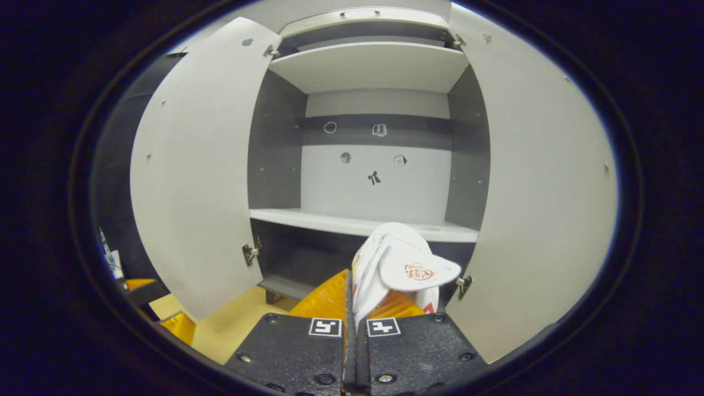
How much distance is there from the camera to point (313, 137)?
56.7 cm

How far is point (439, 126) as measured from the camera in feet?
1.534

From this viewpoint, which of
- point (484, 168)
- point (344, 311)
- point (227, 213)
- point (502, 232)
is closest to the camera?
point (344, 311)

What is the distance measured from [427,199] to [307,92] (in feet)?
2.000

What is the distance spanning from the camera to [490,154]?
0.693 ft

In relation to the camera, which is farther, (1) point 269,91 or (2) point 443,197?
(2) point 443,197

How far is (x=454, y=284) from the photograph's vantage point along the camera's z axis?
29.0 cm

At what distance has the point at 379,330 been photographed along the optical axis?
0.198 ft

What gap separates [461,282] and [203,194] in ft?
1.645

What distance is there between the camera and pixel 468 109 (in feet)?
0.947

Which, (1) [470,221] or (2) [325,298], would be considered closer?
(2) [325,298]

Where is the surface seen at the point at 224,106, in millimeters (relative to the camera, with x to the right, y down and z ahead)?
(-252, -214, 224)

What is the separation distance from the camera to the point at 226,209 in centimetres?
28.3

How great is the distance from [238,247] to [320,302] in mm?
320

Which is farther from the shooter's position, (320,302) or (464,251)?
(464,251)

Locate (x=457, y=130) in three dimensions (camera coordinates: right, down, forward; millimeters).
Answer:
(296, -232, 399)

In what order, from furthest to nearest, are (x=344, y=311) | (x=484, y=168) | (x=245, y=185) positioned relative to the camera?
1. (x=245, y=185)
2. (x=484, y=168)
3. (x=344, y=311)

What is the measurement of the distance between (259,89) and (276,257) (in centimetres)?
52.1

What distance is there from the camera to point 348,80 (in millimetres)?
434

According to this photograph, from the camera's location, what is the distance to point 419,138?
49.3cm

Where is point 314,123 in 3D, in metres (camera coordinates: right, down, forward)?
(-0.137, -0.317, 0.556)

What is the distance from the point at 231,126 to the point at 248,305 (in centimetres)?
54.3

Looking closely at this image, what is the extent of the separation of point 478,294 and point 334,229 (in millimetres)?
277
